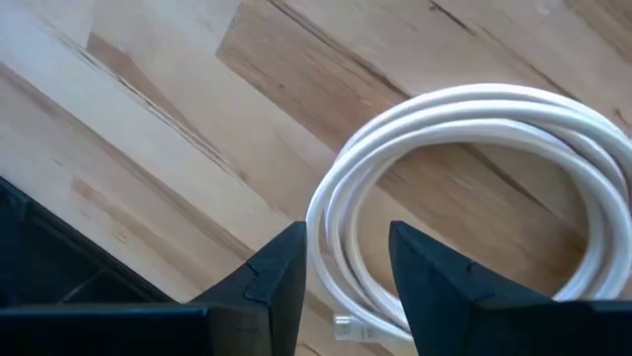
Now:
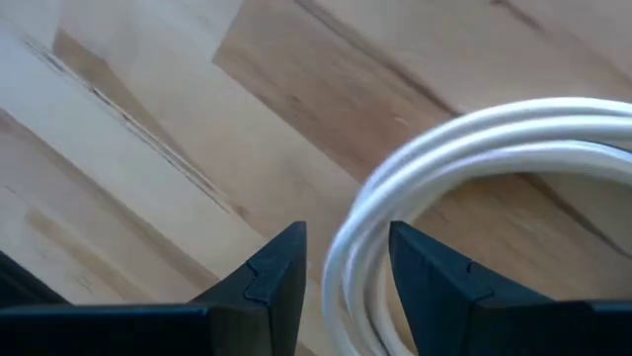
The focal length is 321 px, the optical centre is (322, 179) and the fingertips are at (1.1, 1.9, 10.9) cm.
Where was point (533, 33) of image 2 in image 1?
[464, 32]
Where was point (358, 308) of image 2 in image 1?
[337, 250]
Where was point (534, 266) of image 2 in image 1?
[474, 217]
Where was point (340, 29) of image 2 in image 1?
[313, 29]
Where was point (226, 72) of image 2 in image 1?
[226, 64]
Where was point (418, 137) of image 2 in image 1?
[379, 115]
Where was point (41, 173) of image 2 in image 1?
[82, 149]
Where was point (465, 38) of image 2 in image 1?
[412, 36]
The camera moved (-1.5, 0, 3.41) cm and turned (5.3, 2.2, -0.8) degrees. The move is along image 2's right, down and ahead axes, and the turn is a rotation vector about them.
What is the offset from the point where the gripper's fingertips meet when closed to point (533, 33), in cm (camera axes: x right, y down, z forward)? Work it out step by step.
Match in image 1: (464, 32)
Lens distortion: small
Corrected for the turn = (464, 32) rotated by (-5.3, -2.2, 0.8) degrees = (446, 70)
Shift in x = 446 - 533 = -87 px
Pixels from centre = 446 - 322 = 124 px
Depth = (focal length × move right - pixels from centre × move ahead) / shift = (321 × (-1.5) - 124 × 3.41) / (-87) = (-481.5 - 422.84) / (-87) = -904.34 / (-87) = 10.4 cm
Right of the camera = (x - centre x) × depth / focal length = (533 - 322) × 10.4 / 321 = 6.8 cm
Down from the camera = (y - centre y) × depth / focal length = (33 - 179) × 10.4 / 321 = -4.7 cm
From the fingertips = (right, down, depth) - fingertips = (6.8, -4.7, 10.4) - (1.1, 1.9, 10.9) = (5.7, -6.6, -0.5) cm
Between the fingers? no
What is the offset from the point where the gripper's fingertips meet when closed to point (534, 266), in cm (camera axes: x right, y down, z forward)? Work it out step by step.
Match in image 1: (474, 217)
Lens distortion: small
Corrected for the turn = (474, 217) rotated by (-5.3, -2.2, 0.8) degrees = (461, 249)
Shift in x = 461 - 534 = -73 px
Pixels from centre = 461 - 322 = 139 px
Depth = (focal length × move right - pixels from centre × move ahead) / shift = (321 × (-1.5) - 139 × 3.41) / (-73) = (-481.5 - 473.99) / (-73) = -955.49 / (-73) = 13.1 cm
Right of the camera ≈ 8.8 cm
Down from the camera ≈ 3.6 cm
From the fingertips = (right, down, depth) - fingertips = (8.8, 3.6, 13.1) - (1.1, 1.9, 10.9) = (7.7, 1.7, 2.2) cm
Between the fingers? no
